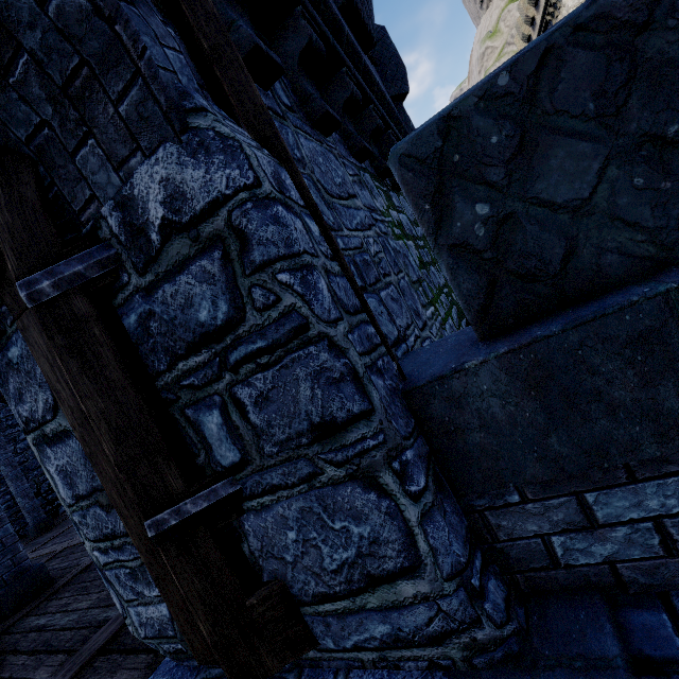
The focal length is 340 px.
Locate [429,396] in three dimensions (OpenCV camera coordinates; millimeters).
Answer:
(376, 238, 1424)

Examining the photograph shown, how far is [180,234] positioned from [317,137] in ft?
7.05

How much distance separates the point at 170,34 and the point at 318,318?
1310 mm

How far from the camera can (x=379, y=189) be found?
174 inches

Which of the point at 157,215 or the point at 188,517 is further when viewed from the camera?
the point at 188,517

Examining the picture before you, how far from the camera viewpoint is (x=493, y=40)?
56.2 meters

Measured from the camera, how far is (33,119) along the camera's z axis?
141 centimetres

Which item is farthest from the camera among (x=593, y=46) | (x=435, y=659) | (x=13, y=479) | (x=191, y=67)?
(x=13, y=479)

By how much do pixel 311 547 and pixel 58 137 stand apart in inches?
80.0

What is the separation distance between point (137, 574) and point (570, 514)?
2.33 m

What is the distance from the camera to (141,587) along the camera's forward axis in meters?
2.04

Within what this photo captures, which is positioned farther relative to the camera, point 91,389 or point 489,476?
point 91,389

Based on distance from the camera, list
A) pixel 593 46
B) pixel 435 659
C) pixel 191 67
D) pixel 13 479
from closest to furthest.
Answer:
pixel 593 46, pixel 435 659, pixel 191 67, pixel 13 479

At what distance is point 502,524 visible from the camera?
1431 mm

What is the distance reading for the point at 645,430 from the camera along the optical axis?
1.16m

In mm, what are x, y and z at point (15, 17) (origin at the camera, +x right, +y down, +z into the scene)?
(-1159, -1151, 1214)

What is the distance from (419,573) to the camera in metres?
1.27

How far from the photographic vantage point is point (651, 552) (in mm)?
1236

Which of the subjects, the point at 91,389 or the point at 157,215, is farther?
the point at 91,389

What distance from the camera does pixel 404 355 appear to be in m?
2.31

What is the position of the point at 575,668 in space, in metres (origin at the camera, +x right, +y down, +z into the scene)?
(0.78, 1.10, 1.13)

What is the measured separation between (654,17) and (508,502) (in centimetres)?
180

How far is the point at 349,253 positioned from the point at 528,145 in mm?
1232
